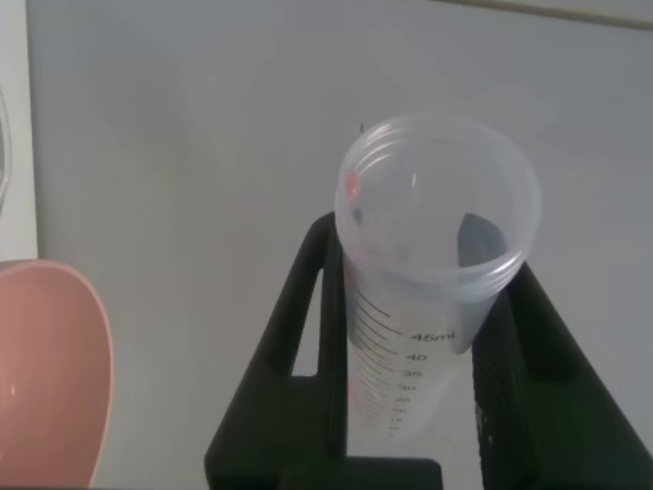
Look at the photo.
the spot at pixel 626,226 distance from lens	292mm.
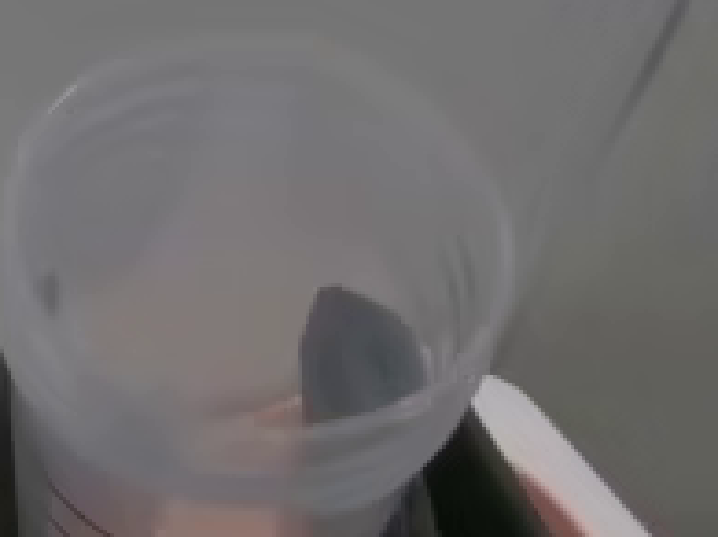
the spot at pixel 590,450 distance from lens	752mm.
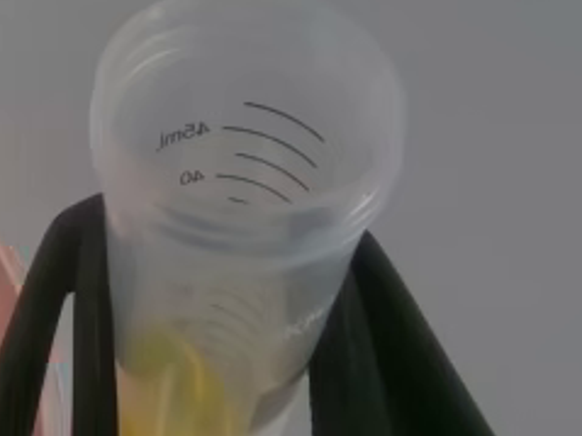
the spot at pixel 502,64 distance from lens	286mm.
